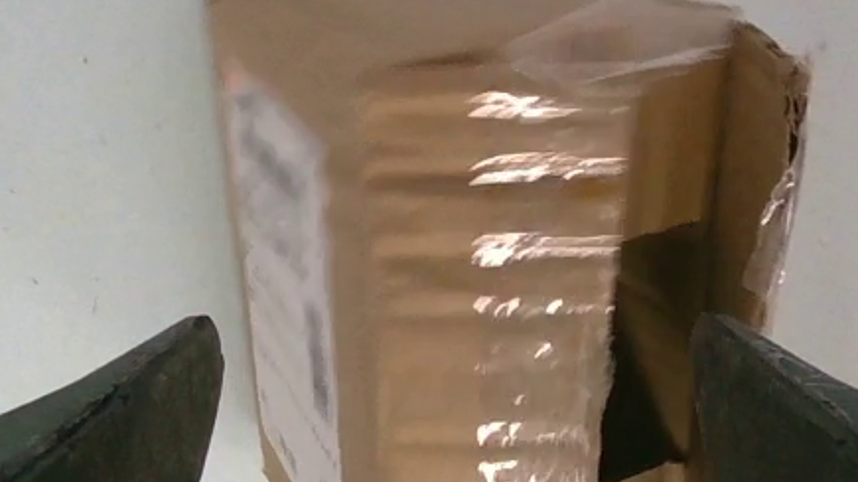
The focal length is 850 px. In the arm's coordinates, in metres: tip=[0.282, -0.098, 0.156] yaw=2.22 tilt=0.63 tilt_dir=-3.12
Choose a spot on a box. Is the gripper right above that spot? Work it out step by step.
Box: pixel (513, 137)
Where the gripper would land: (416, 284)
Error right in the image ≈ 0.020 m
Error up in the image ≈ 0.028 m
Image right, in the arm's axes = (cos(yaw), sin(yaw)) = (cos(2.22), sin(2.22)) = (-0.605, 0.797)
Image up, in the arm's axes = (-sin(yaw), cos(yaw)) = (-0.797, -0.605)
Move = error right * image right + error up * image up = 0.020 * (-0.605, 0.797) + 0.028 * (-0.797, -0.605) = (-0.034, -0.001) m
New position = tip + move = (0.282, -0.098) + (-0.034, -0.001) = (0.248, -0.099) m
Length of the move = sqrt((-0.034)^2 + (-0.001)^2) = 0.034 m
Lined up (within 0.02 m)? 0.034 >= 0.02, so no
